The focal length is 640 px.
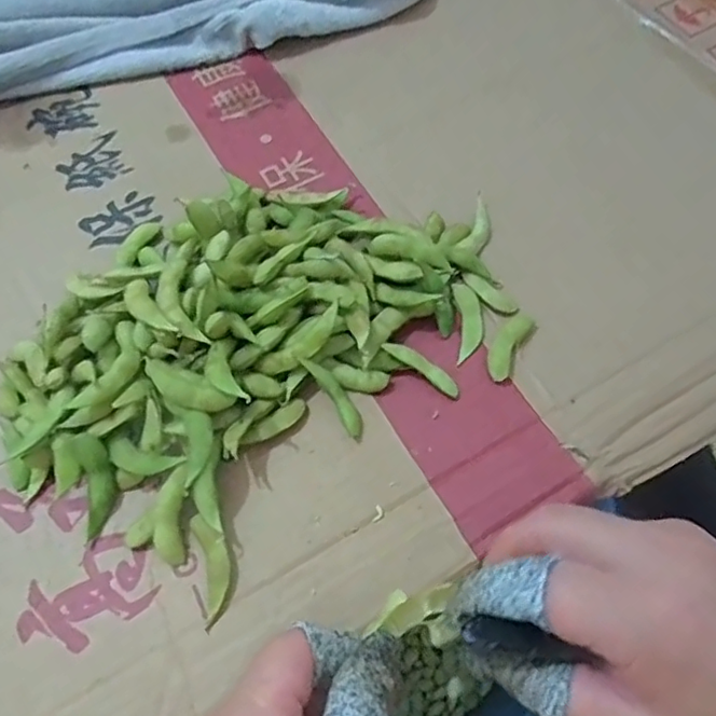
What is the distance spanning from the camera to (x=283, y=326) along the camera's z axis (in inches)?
12.18

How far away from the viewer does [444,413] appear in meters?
0.311

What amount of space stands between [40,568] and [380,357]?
0.182 m

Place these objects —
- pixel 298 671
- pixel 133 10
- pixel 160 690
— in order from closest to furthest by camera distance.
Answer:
pixel 298 671
pixel 160 690
pixel 133 10

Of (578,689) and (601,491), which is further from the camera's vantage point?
(601,491)

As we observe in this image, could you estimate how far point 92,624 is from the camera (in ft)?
0.896

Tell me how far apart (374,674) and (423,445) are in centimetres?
10.8

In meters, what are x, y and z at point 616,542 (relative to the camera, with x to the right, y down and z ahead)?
(0.090, 0.064, 0.221)

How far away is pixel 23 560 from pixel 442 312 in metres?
0.228

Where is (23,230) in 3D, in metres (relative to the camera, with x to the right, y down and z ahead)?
(-0.194, -0.074, 0.369)

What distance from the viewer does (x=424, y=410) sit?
0.313m

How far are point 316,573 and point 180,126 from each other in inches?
11.21

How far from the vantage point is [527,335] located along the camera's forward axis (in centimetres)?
32.4

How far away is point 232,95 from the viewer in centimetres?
41.1

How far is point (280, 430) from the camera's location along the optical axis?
12.01 inches

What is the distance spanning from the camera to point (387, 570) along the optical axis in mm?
278

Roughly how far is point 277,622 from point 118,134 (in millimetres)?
306

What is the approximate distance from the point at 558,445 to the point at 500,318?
0.074m

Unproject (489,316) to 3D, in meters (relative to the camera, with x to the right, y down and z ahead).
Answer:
(0.069, -0.022, 0.337)

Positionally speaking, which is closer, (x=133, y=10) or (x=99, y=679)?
(x=99, y=679)

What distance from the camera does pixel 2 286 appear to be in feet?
1.173

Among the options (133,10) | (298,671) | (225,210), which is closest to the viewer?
(298,671)

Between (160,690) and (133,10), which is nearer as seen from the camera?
(160,690)
